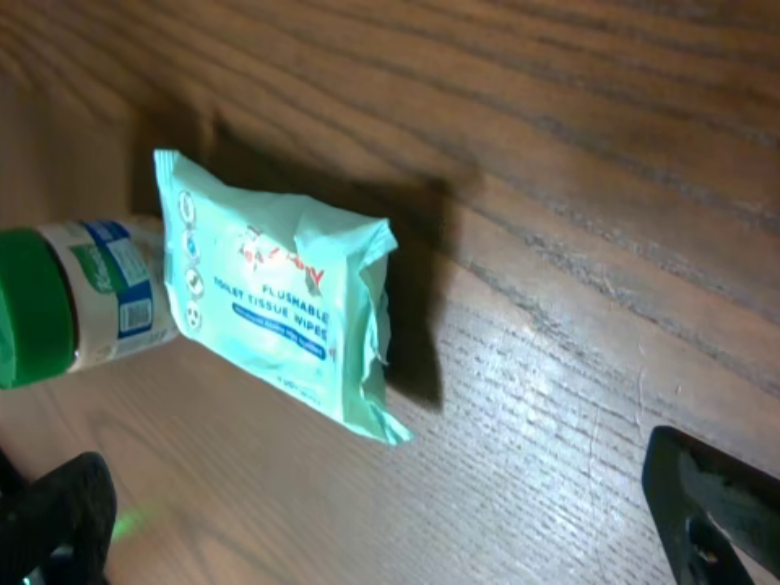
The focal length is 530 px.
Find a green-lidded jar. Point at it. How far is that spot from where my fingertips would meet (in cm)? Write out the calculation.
Where the fingertips would meet: at (363, 484), depth: about 9.5 cm
Green-lidded jar: at (56, 285), depth: about 20.6 cm
Forward = object depth - fingertip depth = 20.6 - 9.5 = 11.1 cm
Right of the fingertips: about -12.1 cm
Down from the fingertips: about -3.7 cm
Distance = sqrt(forward^2 + right^2 + down^2) = sqrt(11.1^2 + (-12.1)^2 + (-3.7)^2) = 16.8 cm
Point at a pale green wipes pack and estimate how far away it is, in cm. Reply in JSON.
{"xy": [277, 257], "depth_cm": 17.6}
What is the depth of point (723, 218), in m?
0.123
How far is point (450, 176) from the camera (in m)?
0.163
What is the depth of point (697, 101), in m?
0.121
